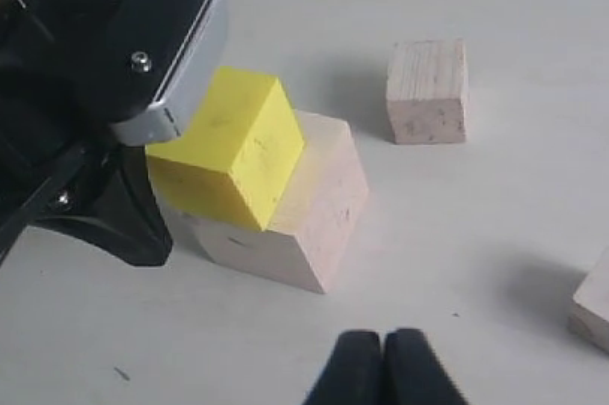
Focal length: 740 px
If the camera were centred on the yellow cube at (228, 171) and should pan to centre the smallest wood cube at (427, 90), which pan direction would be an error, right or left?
Left

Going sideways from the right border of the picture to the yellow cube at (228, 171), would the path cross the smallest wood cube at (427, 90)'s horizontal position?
Yes

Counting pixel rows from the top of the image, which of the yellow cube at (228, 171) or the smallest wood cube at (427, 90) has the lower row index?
The smallest wood cube

